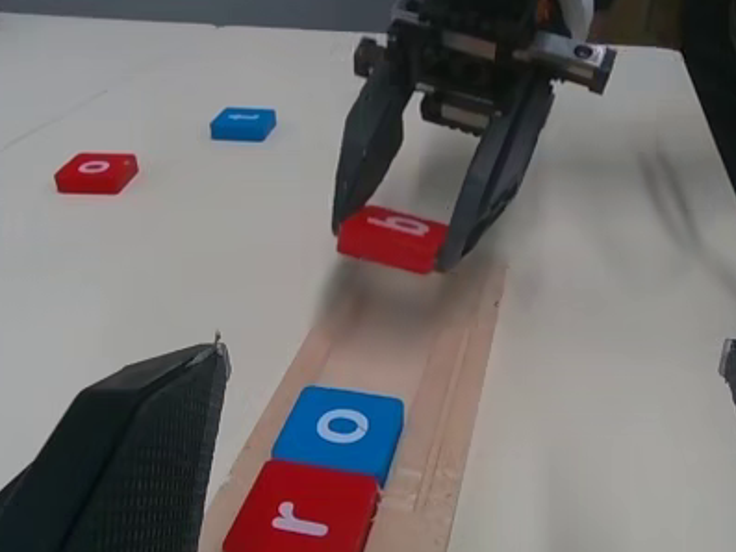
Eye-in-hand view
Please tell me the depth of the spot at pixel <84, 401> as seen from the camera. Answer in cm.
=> 7.8
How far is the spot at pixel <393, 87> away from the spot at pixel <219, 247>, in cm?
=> 10.5
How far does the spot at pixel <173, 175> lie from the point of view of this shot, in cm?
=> 39.4
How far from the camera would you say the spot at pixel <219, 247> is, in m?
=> 0.324
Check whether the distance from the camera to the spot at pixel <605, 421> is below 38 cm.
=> Yep
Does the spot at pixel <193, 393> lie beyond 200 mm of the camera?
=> Nope
